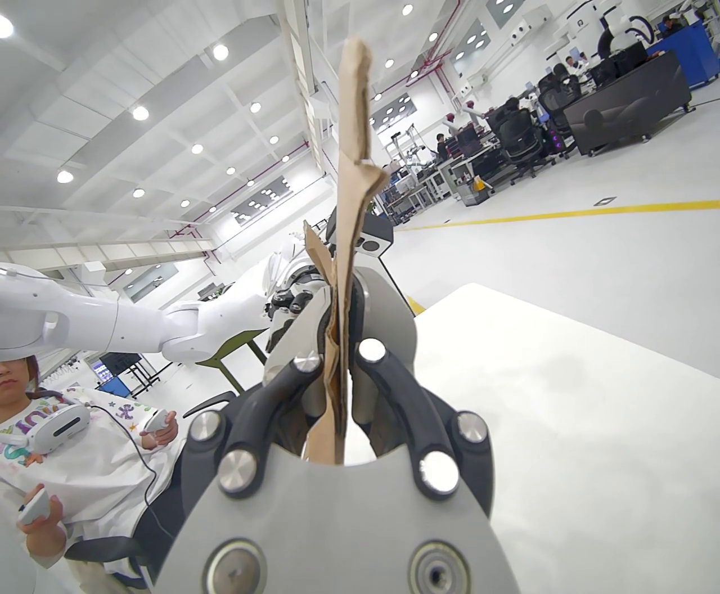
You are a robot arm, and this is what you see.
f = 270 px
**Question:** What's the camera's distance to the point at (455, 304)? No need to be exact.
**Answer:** 60 centimeters

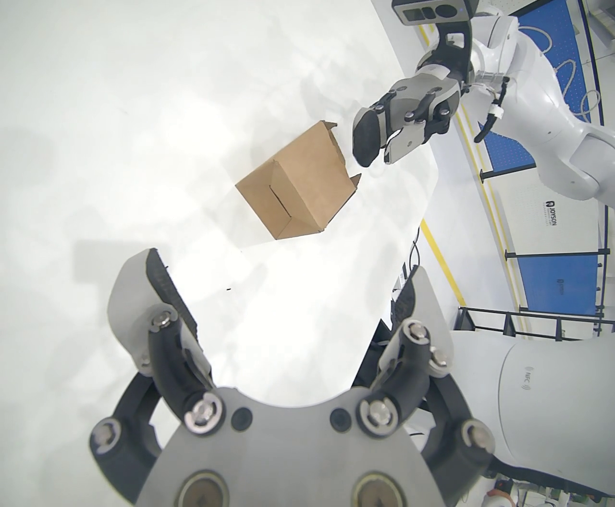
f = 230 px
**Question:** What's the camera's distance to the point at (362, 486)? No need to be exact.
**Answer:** 5 centimeters

